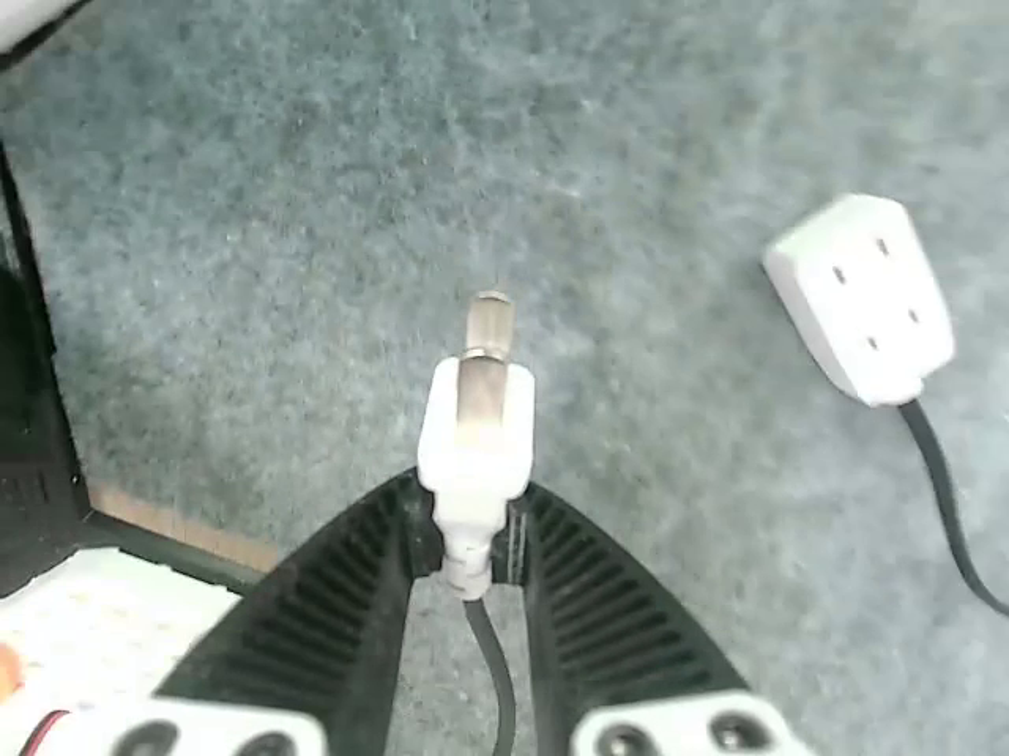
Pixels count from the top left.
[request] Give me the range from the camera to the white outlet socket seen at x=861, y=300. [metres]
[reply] Estimated at 0.177 m.
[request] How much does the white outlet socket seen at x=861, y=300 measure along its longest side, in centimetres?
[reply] 5.8 cm.
